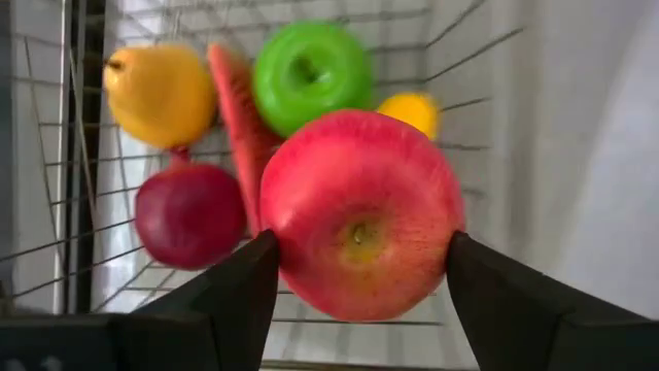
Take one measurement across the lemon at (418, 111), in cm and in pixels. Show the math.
Real span ≈ 3.7 cm
Opposite edges: (389, 96), (438, 121)
Span in the image = sqrt((438 - 389)^2 + (121 - 96)^2) = 55 px
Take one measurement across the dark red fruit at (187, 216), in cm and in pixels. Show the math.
Real span ≈ 7.6 cm
Opposite edges: (149, 255), (230, 174)
Span in the image = sqrt((230 - 149)^2 + (255 - 174)^2) = 115 px
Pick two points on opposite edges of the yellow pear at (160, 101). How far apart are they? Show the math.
Real span ≈ 6.9 cm
Opposite edges: (155, 45), (165, 147)
Span in the image = sqrt((165 - 155)^2 + (147 - 45)^2) = 102 px
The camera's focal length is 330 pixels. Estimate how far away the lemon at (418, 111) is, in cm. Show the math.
Distance = focal length * real span / span in the image = 330 * 3.7 / 55 = 22.2 cm
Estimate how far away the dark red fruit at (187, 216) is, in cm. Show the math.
Distance = focal length * real span / span in the image = 330 * 7.6 / 115 = 21.8 cm
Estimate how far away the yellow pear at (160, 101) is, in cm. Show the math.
Distance = focal length * real span / span in the image = 330 * 6.9 / 102 = 22.3 cm
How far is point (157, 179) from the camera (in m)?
0.219
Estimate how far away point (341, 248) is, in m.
0.099
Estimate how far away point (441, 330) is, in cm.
28.1
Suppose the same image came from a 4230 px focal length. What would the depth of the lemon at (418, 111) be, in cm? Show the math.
Distance = focal length * real span / span in the image = 4230 * 3.7 / 55 = 284.6 cm
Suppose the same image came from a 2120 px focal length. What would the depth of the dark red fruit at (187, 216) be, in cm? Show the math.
Distance = focal length * real span / span in the image = 2120 * 7.6 / 115 = 140.1 cm
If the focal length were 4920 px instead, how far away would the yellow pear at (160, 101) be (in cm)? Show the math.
Distance = focal length * real span / span in the image = 4920 * 6.9 / 102 = 332.8 cm
